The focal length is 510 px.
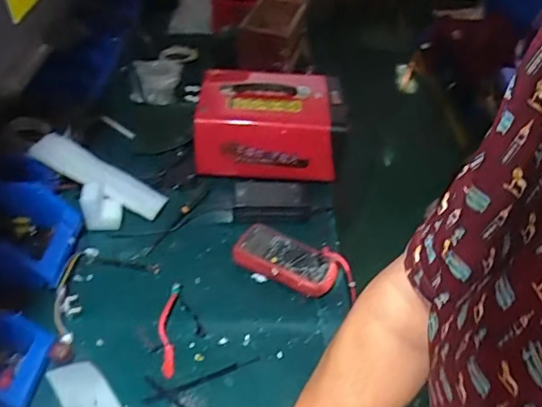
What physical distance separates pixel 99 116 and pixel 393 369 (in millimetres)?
973

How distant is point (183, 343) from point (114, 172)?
0.38 metres

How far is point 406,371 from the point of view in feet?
1.36

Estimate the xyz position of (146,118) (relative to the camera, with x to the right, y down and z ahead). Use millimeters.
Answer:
(-303, -207, 1240)

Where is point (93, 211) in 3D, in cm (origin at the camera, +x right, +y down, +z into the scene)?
(-32.6, 1.5, 93.7)

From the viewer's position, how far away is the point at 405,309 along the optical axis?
0.41m

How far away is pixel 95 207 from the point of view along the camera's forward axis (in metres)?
0.93

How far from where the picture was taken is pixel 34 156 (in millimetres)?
934

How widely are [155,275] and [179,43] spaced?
929 mm

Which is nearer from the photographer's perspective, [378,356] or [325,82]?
[378,356]

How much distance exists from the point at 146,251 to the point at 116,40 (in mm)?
773

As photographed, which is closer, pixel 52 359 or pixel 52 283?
pixel 52 359

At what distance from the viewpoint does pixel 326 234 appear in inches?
42.20

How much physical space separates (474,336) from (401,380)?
0.559ft

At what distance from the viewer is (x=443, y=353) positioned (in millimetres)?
303

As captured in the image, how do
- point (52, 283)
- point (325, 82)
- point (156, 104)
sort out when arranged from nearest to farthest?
1. point (52, 283)
2. point (325, 82)
3. point (156, 104)

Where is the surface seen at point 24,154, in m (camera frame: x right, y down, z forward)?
(-0.446, -0.088, 0.922)

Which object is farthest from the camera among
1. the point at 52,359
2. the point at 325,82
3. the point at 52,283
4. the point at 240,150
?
the point at 325,82

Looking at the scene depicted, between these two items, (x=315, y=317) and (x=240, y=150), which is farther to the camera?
(x=240, y=150)

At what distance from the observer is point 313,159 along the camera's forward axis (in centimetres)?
103.9

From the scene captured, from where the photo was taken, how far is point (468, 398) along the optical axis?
0.27m

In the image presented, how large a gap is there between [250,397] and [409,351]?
38.2cm

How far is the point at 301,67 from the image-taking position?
4.567 ft
